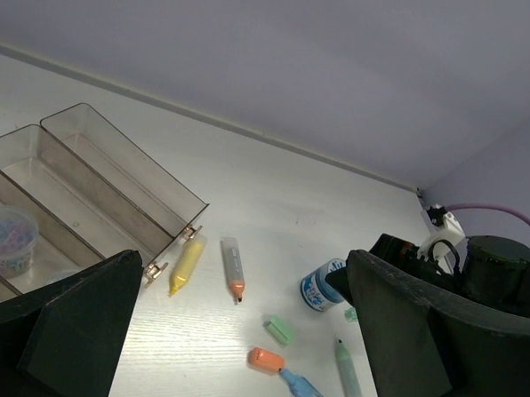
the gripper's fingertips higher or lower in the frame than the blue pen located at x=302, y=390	Higher.
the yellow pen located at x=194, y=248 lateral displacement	8.3cm left.
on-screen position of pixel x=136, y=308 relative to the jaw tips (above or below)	Below.
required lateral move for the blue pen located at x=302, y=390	Right.
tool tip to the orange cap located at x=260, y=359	34.8cm.
